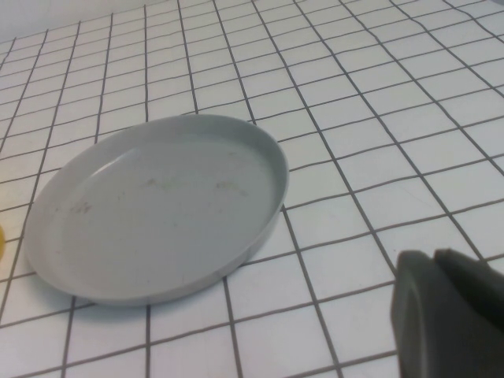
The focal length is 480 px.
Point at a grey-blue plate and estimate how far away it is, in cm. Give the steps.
Pixel: (158, 205)
Endpoints: (26, 251), (287, 172)
Size in the image = sqrt((287 - 26)^2 + (251 - 172)^2) = 273 px
True size ≈ 18.7 cm
Depth = focal length * true size / size in the image = 480 * 18.7 / 273 = 32.9 cm
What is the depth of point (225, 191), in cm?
35.4
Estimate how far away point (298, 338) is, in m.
0.26
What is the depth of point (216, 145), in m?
0.40
